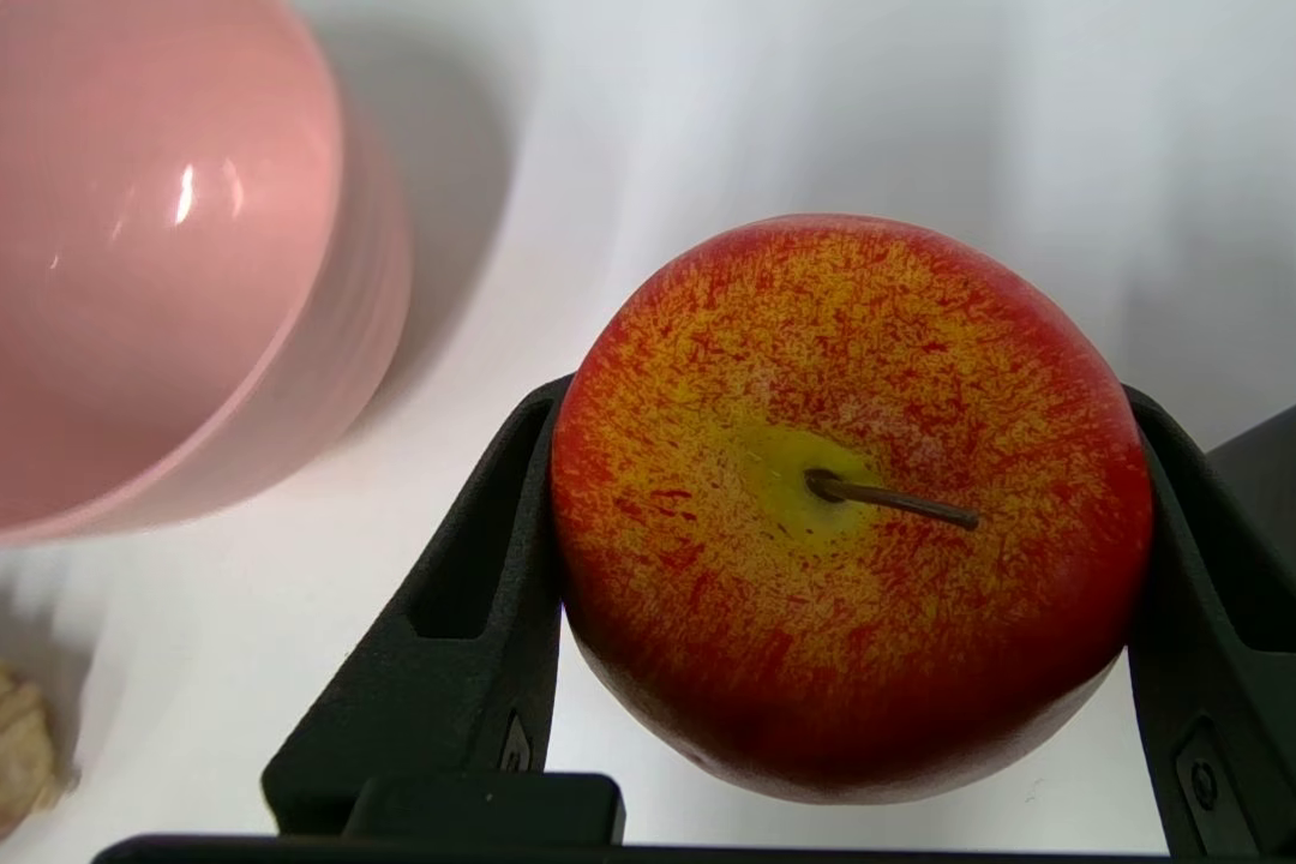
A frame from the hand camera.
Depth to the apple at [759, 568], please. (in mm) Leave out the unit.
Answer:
87
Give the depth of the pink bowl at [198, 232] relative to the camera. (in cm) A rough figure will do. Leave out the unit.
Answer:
26
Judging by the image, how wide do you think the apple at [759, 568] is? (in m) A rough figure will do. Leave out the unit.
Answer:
0.07
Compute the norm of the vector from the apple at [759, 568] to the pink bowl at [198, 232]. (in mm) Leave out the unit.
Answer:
274
